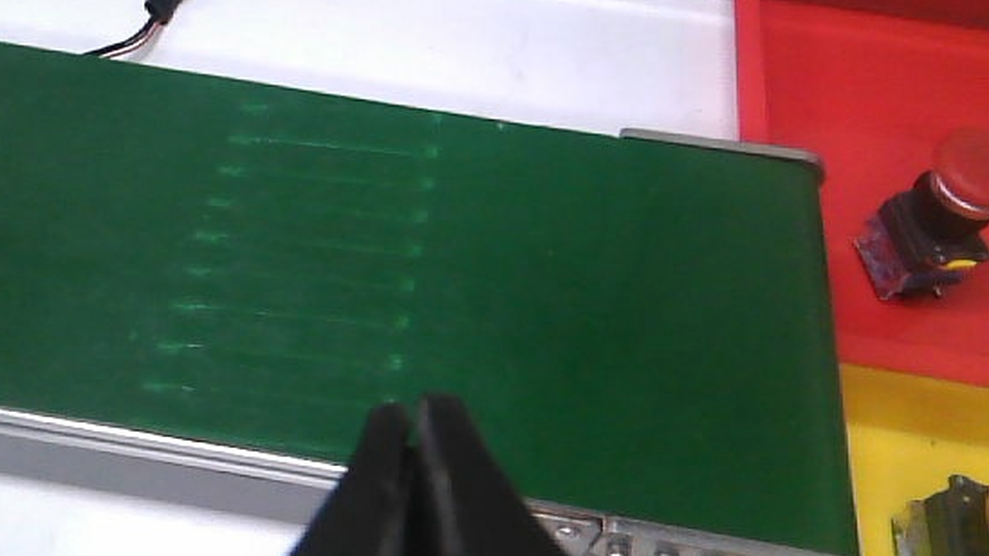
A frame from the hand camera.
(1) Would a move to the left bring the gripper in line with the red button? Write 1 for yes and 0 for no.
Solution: 0
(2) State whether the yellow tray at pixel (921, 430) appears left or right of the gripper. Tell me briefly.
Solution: Should be right.
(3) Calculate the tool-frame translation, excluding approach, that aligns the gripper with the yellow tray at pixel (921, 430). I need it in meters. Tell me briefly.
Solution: It's 0.198 m to the right and 0.128 m down.
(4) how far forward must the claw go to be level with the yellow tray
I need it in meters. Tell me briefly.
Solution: 0.206 m or so.
